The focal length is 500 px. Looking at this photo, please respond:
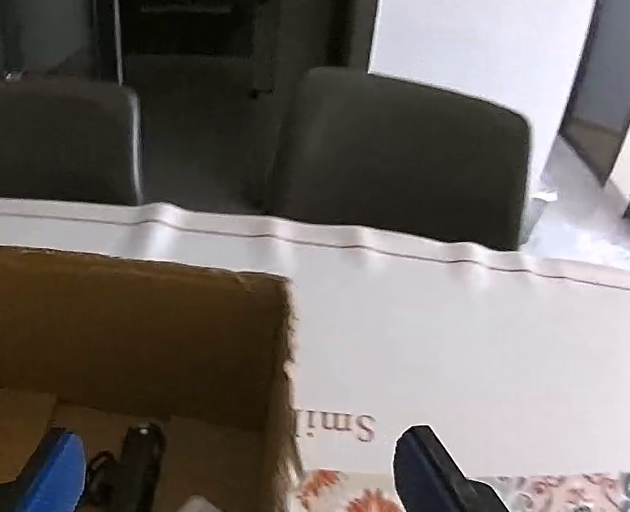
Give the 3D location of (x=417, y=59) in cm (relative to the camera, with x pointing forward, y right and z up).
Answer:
(126.0, 28.9, 53.0)

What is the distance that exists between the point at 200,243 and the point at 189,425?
0.232m

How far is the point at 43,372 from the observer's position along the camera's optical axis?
30.5 cm

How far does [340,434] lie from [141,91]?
103.97 inches

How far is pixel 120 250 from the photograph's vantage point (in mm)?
490

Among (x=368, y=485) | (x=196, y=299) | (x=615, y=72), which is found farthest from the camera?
(x=615, y=72)

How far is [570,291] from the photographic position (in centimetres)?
54.9

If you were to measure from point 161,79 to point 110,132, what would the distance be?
246.2 centimetres

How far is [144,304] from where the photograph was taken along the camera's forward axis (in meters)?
0.264

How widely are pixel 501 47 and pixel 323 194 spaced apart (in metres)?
0.866

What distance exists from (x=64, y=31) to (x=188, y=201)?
2.536 feet

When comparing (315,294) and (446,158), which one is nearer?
(315,294)

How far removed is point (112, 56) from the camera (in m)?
1.320

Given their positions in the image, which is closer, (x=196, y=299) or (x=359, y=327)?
(x=196, y=299)

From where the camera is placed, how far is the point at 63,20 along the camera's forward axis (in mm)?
1236

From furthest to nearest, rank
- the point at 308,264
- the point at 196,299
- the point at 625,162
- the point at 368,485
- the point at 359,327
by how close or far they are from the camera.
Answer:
1. the point at 625,162
2. the point at 308,264
3. the point at 359,327
4. the point at 368,485
5. the point at 196,299

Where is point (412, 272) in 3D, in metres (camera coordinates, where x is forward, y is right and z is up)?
(0.528, 0.105, -0.017)

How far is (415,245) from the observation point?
1.848ft

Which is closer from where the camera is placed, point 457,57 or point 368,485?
point 368,485

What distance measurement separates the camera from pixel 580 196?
2.526 meters

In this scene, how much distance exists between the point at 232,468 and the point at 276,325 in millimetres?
118

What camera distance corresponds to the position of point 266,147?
1.700 meters

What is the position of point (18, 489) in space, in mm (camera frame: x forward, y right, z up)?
(78, -58, -46)
